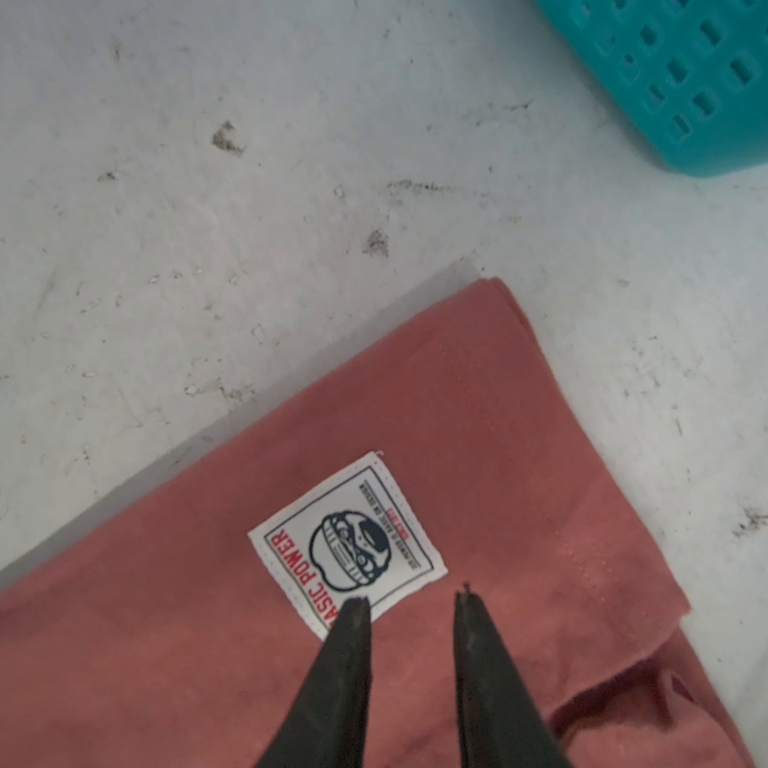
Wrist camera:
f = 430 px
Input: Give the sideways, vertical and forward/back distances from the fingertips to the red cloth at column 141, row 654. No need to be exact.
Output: Left 0.08 metres, down 0.04 metres, forward 0.02 metres
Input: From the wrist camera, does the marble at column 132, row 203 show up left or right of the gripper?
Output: Left
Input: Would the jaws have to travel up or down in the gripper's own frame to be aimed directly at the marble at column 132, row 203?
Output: Up
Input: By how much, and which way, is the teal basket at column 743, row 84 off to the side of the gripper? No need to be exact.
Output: Right 0.08 metres
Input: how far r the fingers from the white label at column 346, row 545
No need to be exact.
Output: 0.04 metres
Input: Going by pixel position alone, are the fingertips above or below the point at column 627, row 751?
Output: Above
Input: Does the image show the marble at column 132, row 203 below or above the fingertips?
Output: Above
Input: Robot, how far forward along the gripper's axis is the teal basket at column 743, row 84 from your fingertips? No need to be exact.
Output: 0.06 metres
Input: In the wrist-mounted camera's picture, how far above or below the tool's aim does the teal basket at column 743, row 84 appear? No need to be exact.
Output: Up 0.10 metres
